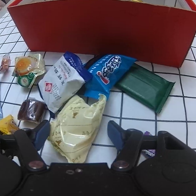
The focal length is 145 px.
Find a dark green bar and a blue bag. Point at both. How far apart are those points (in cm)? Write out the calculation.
Dark green bar: at (144, 86), depth ≈ 18.2 cm
Blue bag: at (107, 74), depth ≈ 17.2 cm
Difference in the image plane ≈ 5.6 cm
Depth difference = 18.2 - 17.2 = 1.0 cm
Total distance = sqrt(difference in the image plane^2 + depth difference^2) = sqrt(5.6^2 + 1.0^2) = 5.7 cm
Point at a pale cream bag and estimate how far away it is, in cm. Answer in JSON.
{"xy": [76, 128], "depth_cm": 14.6}
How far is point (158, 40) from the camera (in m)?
0.166
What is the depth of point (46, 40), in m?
0.237
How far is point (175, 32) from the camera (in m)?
0.143
